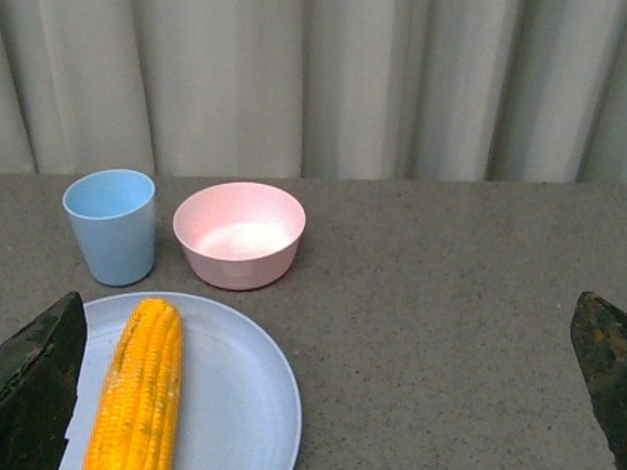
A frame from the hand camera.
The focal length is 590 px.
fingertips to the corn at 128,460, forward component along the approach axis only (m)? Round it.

0.12 m

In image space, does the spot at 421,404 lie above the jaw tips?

no

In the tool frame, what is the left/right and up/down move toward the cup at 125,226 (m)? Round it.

0.13 m to the left, 0.21 m down

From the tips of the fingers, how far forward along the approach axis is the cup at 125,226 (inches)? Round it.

13 in

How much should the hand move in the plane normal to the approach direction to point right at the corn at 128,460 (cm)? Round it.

9 cm to the left, 23 cm down

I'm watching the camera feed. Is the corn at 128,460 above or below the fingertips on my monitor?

below

